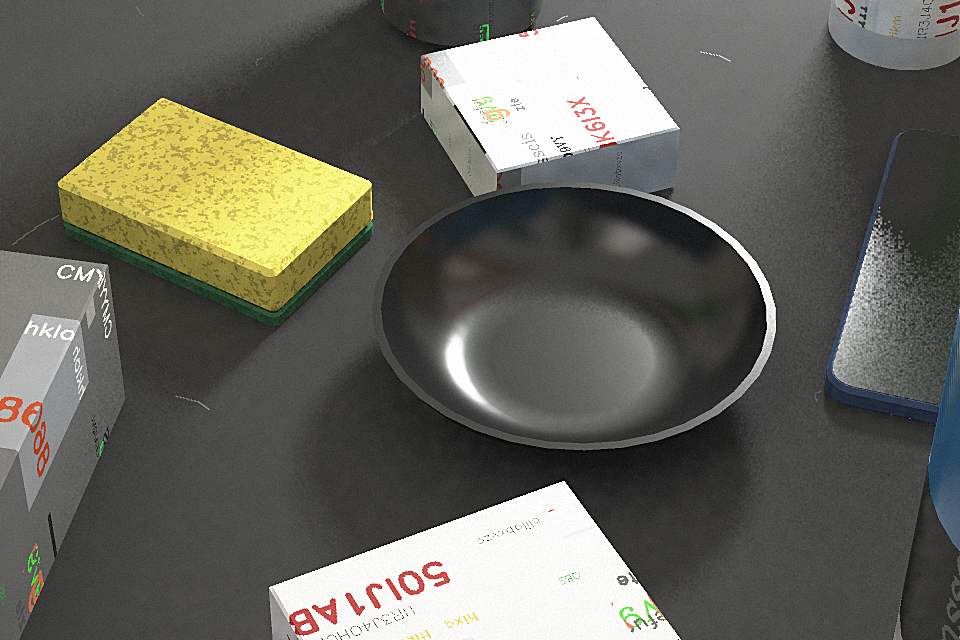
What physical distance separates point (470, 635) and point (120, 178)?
0.954 ft

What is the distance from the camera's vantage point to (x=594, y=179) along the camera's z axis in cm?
83.3

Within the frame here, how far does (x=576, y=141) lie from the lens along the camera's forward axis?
2.710 ft

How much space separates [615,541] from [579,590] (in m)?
0.125

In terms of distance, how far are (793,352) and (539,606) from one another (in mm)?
224

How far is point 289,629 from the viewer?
58.9cm

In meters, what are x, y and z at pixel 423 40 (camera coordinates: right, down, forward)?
(-0.022, -0.111, 0.910)

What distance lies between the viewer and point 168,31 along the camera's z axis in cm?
92.3

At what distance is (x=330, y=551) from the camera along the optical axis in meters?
0.715

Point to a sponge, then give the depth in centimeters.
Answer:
(217, 210), 79.9 centimeters

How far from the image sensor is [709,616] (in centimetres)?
69.7

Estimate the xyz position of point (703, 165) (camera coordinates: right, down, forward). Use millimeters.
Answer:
(84, -58, 862)

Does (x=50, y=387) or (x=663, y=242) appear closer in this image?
(x=50, y=387)

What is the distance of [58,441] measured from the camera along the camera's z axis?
698 millimetres

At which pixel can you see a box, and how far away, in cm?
(548, 112), 83.9 cm

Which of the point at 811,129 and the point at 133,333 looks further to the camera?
the point at 811,129

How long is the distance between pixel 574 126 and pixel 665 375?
0.367 ft

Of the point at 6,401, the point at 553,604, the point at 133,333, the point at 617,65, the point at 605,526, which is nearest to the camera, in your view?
the point at 553,604

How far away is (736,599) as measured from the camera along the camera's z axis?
702 millimetres
